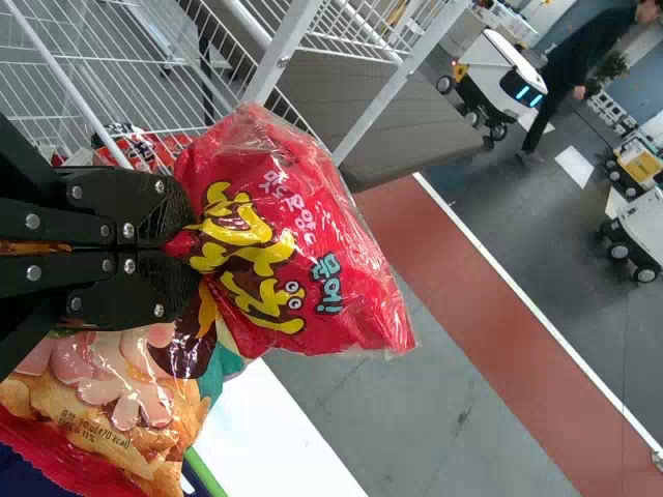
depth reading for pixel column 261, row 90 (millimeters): 365
